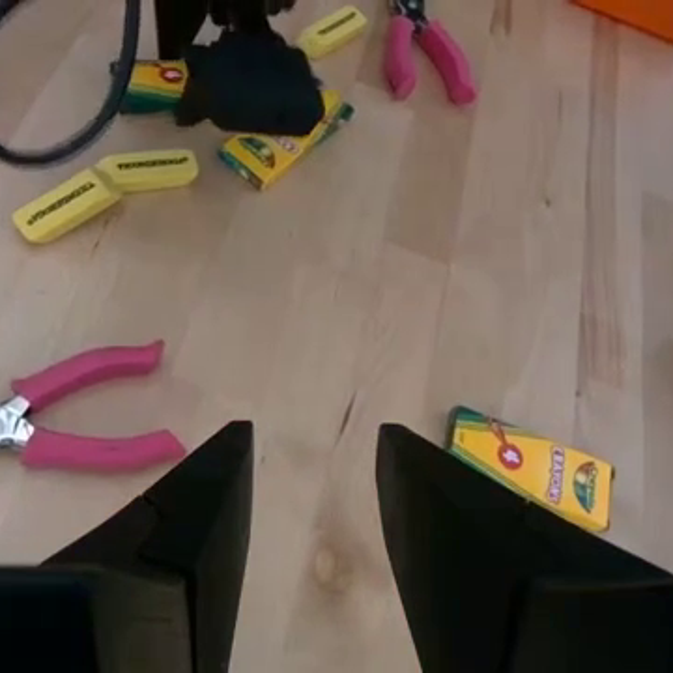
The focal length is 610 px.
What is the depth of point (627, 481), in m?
0.360
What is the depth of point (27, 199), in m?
0.349
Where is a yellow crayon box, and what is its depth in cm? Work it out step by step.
Pixel: (546, 470)
Endpoints: (450, 422), (610, 503)
Size in pixels = √((610 − 450)² + (503 − 422)²) = 179 px
Actual size ≈ 10.2 cm
Distance from the camera = focal length × actual size ÷ size in pixels = 610 × 10.2 ÷ 179 = 34.8 cm
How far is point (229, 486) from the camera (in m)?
0.077
